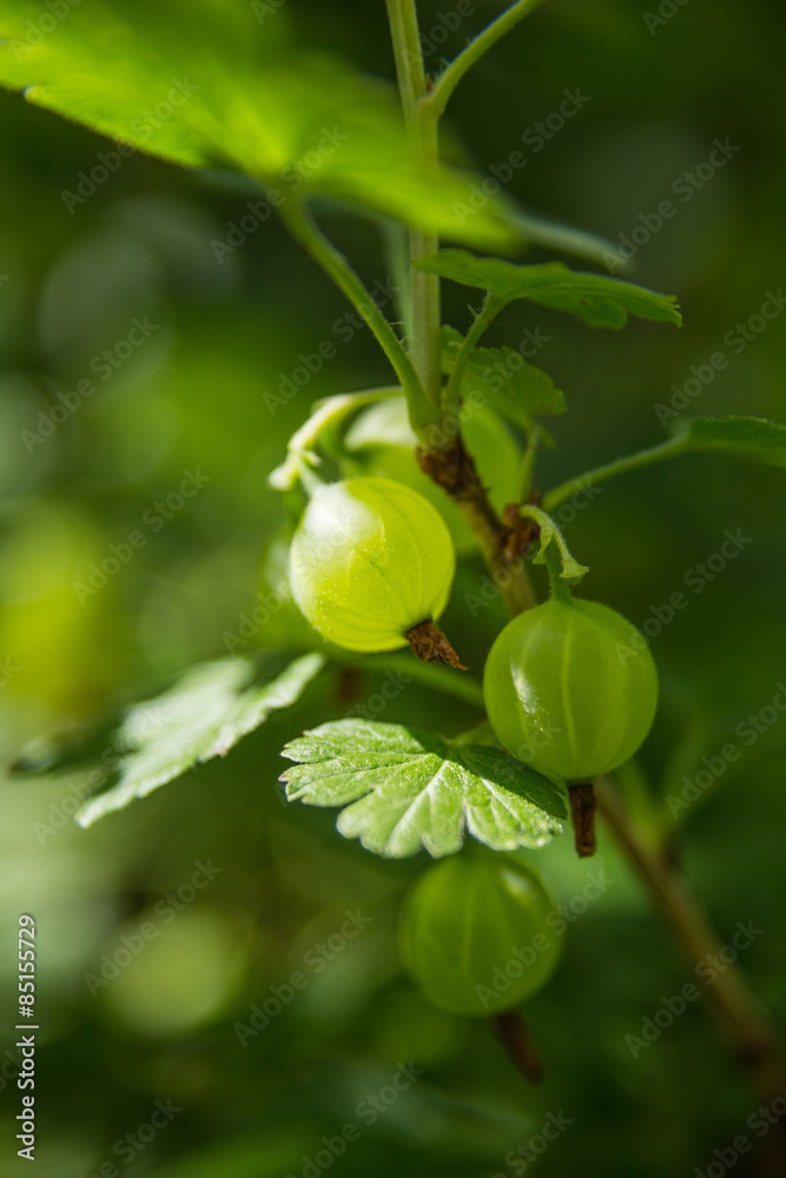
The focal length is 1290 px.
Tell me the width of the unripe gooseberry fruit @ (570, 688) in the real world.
14 millimeters
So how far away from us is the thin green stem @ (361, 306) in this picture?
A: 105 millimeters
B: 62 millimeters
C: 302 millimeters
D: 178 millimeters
A
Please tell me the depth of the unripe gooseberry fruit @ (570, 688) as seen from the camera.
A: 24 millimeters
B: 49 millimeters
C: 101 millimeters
C
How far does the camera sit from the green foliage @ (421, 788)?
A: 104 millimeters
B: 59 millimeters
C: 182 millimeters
A
